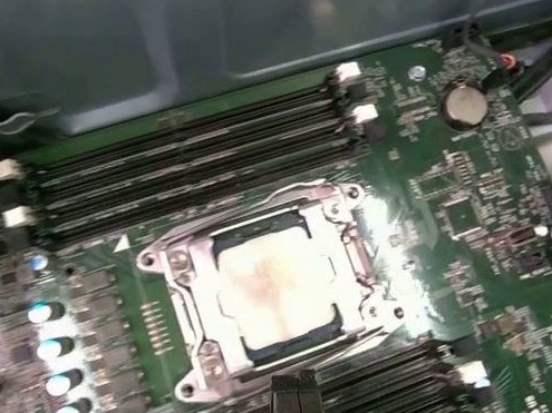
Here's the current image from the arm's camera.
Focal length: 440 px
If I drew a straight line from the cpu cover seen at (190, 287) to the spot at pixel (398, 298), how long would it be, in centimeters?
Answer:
9.0 centimeters
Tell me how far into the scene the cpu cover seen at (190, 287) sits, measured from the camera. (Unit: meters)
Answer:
0.181 meters
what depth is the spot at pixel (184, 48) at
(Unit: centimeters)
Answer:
16.6 centimeters
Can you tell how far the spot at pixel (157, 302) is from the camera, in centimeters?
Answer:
18.2 centimeters
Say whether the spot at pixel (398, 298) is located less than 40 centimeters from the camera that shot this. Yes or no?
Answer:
yes
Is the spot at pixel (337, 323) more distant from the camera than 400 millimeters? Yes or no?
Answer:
no
